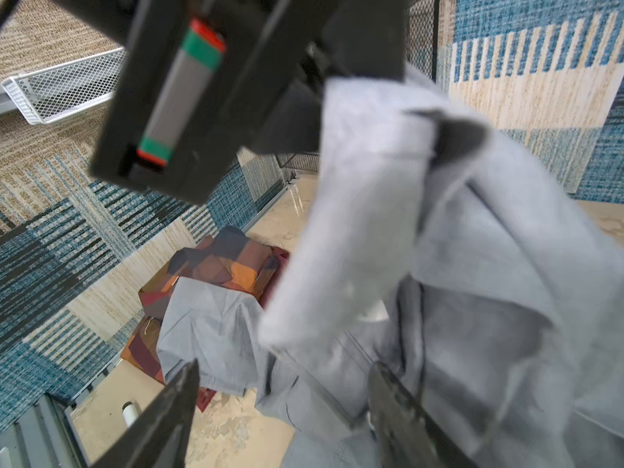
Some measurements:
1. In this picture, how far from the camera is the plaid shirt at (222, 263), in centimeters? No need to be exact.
46 centimeters
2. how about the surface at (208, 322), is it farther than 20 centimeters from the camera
Yes
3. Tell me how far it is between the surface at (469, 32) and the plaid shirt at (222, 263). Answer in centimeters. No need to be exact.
55 centimeters
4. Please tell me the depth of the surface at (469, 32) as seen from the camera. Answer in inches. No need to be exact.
18 inches
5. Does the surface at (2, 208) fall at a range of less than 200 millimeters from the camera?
No
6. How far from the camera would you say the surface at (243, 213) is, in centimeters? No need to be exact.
73 centimeters
